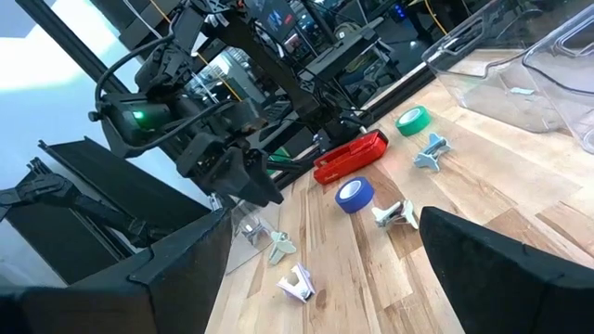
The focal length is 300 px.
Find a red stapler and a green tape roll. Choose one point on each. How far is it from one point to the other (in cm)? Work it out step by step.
Red stapler: pixel (359, 152), depth: about 58.3 cm
Green tape roll: pixel (413, 121), depth: about 54.9 cm
Gap in the image plane: about 10.7 cm
Depth gap = 58.3 - 54.9 = 3.4 cm
Total distance = sqrt(gap in the image plane^2 + depth gap^2) = sqrt(10.7^2 + 3.4^2) = 11.2 cm
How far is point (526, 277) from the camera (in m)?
0.06
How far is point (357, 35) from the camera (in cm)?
119.0
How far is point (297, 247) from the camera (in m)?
0.52
